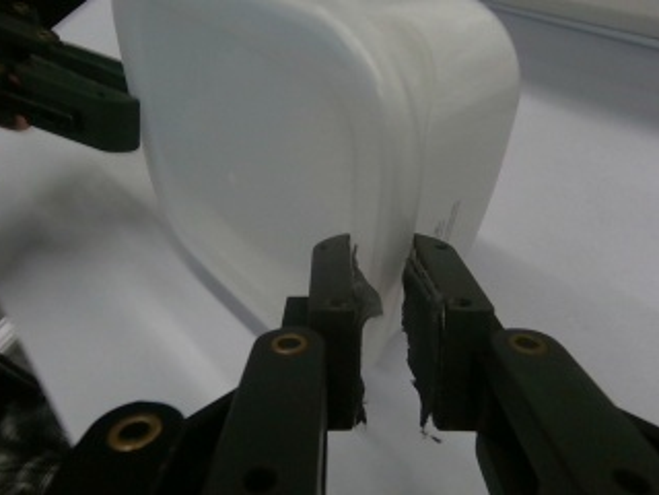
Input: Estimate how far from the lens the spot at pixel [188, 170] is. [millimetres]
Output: 182
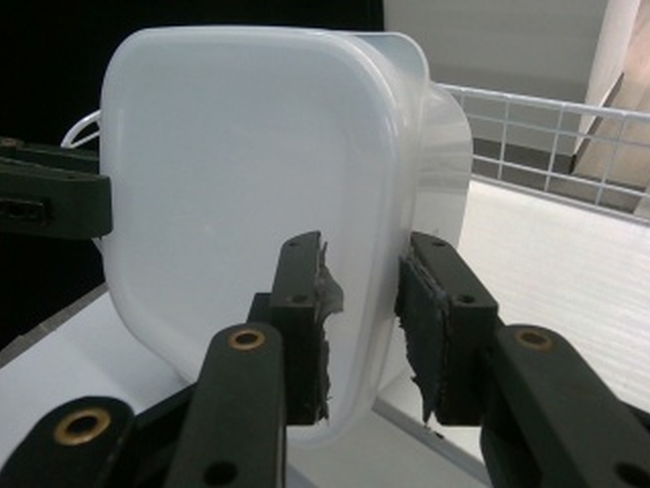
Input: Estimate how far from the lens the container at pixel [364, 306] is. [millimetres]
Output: 107
